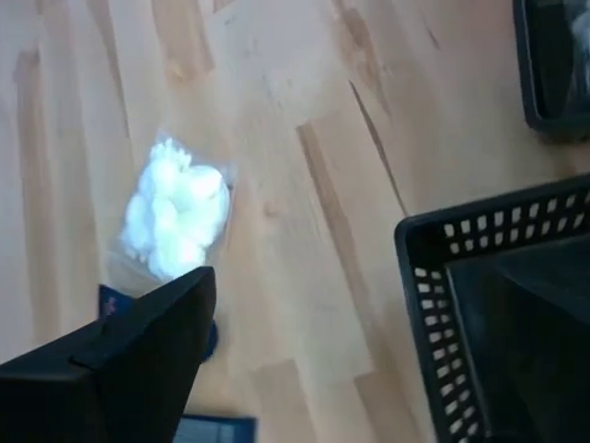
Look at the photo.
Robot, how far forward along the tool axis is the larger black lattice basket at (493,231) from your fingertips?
7.1 cm ahead.
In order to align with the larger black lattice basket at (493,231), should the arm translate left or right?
right
